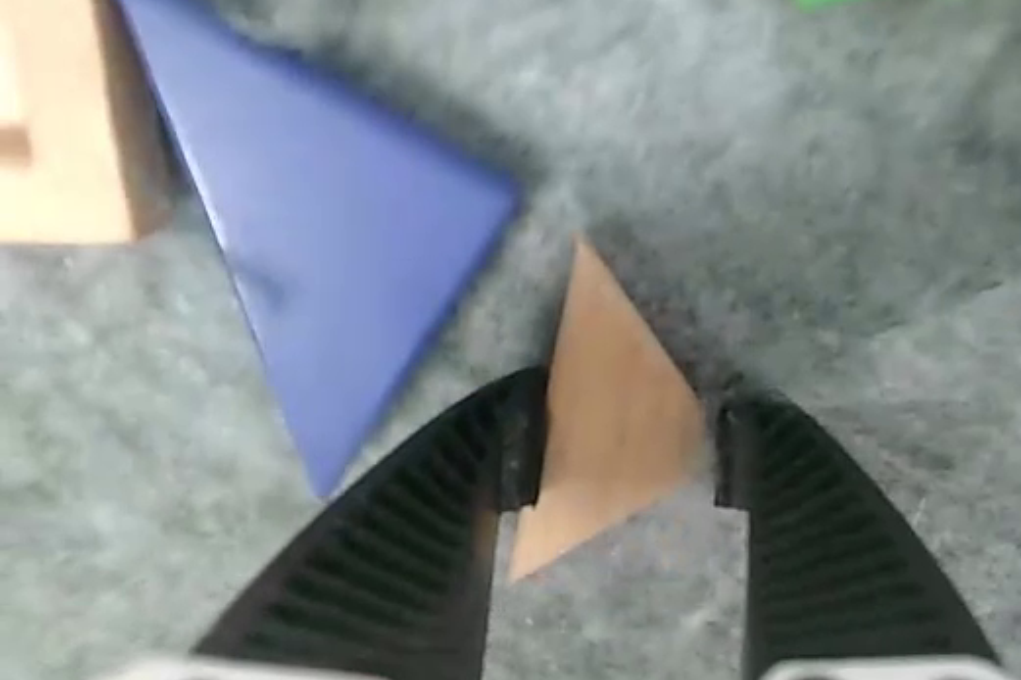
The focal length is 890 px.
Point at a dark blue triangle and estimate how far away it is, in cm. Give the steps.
Position in the image: (324, 249)
Edges: (212, 230), (441, 138)
Size in the image = √((441 − 212)² + (230 − 138)²) = 247 px
Physical size ≈ 2.8 cm
Distance = focal length × physical size / size in the image = 890 × 2.8 / 247 = 10.1 cm
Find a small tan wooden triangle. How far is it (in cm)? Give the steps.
Position in the image: (606, 379)
Edges: (546, 408), (704, 441)
Size in the image = √((704 − 546)² + (441 − 408)²) = 161 px
Physical size ≈ 2.1 cm
Distance = focal length × physical size / size in the image = 890 × 2.1 / 161 = 11.6 cm
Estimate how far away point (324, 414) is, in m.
0.111
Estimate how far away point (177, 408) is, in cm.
11.9
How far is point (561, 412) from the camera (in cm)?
11.1
